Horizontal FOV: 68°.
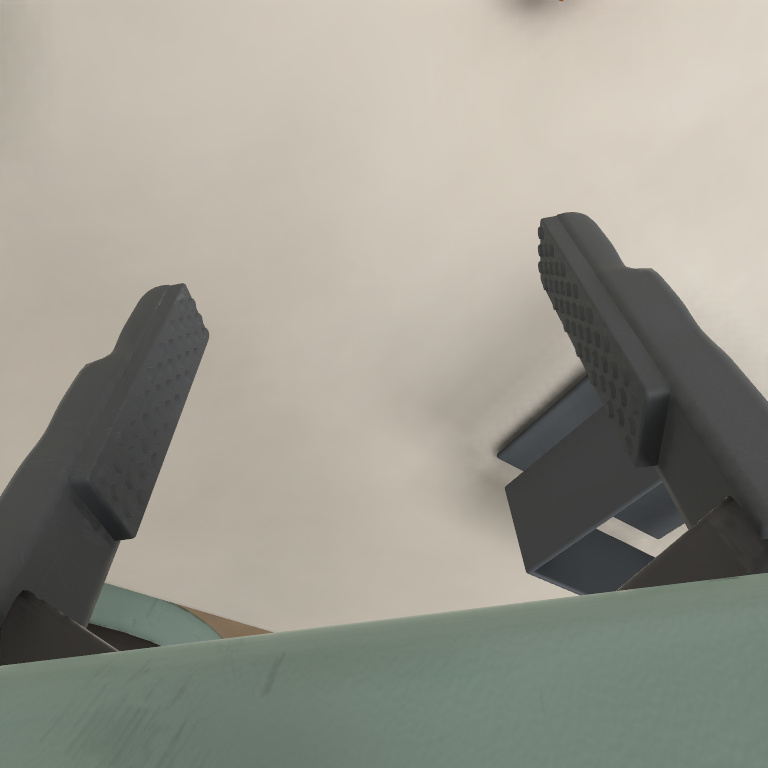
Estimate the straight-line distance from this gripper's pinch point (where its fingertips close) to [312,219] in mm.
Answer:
126

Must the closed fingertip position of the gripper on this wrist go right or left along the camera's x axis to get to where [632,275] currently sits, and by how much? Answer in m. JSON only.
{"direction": "right", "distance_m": 0.048}

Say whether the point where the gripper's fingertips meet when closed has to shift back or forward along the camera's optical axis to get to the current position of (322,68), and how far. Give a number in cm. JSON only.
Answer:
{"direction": "forward", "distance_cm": 7.8}

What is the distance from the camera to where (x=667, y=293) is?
9.3 cm

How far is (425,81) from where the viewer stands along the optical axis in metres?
0.214

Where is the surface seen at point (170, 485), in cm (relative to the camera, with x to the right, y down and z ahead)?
(-13.2, 6.3, 35.0)

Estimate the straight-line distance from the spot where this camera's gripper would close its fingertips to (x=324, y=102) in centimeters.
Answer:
12.0

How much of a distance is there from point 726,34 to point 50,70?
247 millimetres

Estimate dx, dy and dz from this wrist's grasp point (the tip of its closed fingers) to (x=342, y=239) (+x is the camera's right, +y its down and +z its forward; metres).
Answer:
(-0.014, -0.040, 0.120)

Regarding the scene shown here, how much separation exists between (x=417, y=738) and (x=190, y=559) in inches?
15.82

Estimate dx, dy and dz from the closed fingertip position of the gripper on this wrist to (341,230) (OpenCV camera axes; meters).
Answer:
(-0.014, -0.043, 0.117)

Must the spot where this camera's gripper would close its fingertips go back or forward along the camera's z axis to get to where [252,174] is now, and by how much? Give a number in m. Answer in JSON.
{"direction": "forward", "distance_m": 0.101}

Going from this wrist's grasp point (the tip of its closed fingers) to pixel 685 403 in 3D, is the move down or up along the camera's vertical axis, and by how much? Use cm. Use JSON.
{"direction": "down", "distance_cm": 2.7}

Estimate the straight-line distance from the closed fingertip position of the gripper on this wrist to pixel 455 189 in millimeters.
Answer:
127

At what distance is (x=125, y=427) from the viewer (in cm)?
9.7

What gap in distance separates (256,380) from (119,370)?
19.7cm

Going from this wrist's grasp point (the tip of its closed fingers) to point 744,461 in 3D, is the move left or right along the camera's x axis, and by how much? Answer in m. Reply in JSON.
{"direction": "right", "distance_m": 0.046}

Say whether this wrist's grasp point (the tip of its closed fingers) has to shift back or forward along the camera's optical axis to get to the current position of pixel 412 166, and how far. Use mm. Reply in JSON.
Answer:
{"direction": "forward", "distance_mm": 101}

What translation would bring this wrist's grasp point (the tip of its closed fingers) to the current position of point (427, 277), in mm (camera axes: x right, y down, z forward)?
(25, -26, 133)

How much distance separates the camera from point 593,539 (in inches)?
13.06
